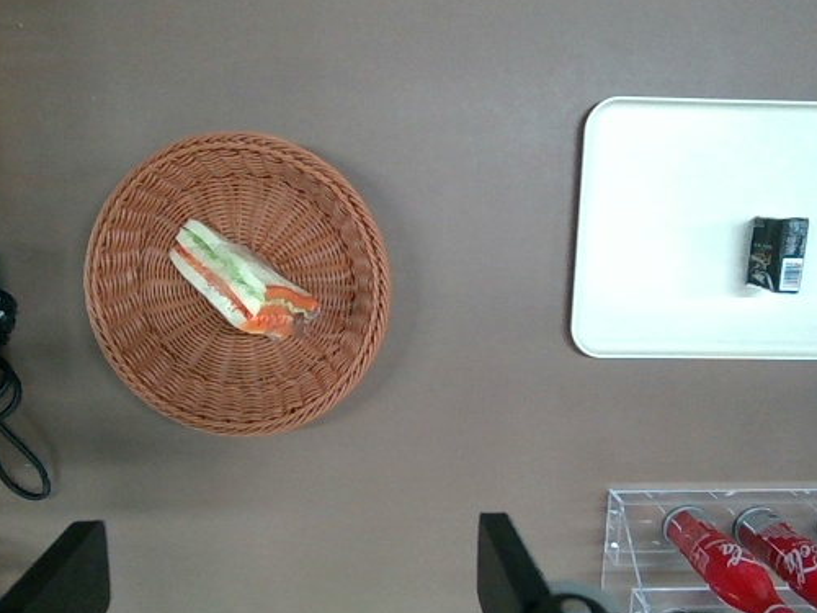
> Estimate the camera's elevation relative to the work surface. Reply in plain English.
The camera is at 65.4 centimeters.
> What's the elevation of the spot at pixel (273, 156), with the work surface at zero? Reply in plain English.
Its height is 4.4 centimeters.
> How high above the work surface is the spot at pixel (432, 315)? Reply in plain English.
Its height is 0.0 centimeters.
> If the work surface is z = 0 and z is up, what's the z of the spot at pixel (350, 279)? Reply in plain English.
It's 1.6 centimeters up.
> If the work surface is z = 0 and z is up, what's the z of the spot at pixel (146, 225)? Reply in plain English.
It's 1.6 centimeters up.
